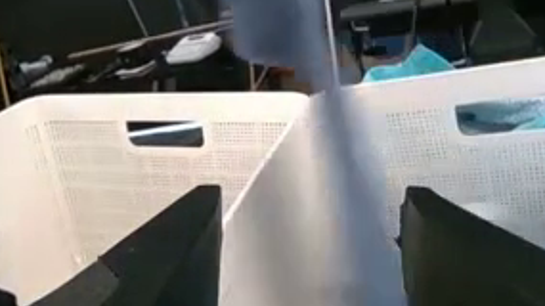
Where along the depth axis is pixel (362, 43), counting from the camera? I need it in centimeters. 117.1
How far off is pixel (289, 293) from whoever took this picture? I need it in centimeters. 38.7
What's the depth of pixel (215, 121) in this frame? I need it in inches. 22.0
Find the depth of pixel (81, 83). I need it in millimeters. 2351
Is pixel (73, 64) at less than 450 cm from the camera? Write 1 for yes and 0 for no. 1
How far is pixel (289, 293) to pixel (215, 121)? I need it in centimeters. 21.6
